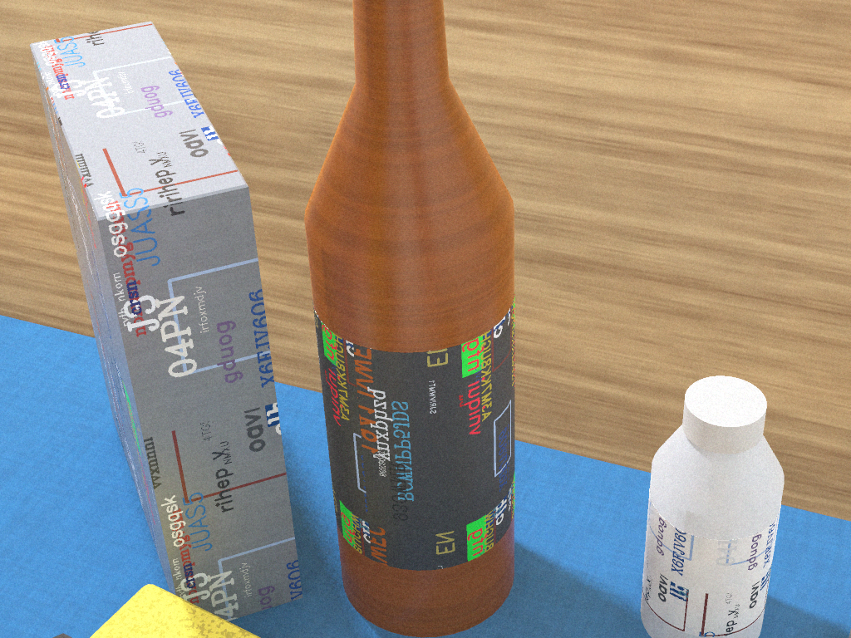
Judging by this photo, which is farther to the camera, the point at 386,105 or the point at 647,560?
the point at 647,560

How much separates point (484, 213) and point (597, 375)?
1.115 feet

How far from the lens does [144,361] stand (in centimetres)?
49.7

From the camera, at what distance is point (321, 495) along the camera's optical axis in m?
0.647

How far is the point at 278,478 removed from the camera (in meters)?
0.552

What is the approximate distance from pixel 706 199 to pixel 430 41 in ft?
0.968

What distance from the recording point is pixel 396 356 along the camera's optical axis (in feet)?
1.602

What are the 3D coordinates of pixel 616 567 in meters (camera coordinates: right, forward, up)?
(0.084, 0.603, -0.109)

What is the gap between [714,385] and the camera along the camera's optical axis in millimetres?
518

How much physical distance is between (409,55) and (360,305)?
0.090 metres

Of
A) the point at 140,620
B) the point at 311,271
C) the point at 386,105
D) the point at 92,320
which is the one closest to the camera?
the point at 386,105

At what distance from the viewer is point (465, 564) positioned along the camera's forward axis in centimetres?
55.5

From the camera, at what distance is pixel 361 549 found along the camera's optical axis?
0.558 m

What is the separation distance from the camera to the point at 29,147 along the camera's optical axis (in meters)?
0.876

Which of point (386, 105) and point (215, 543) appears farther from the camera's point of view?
point (215, 543)

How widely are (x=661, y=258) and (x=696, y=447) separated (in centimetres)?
23.7

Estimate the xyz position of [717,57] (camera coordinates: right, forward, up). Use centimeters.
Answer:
(14.0, 65.7, 12.5)
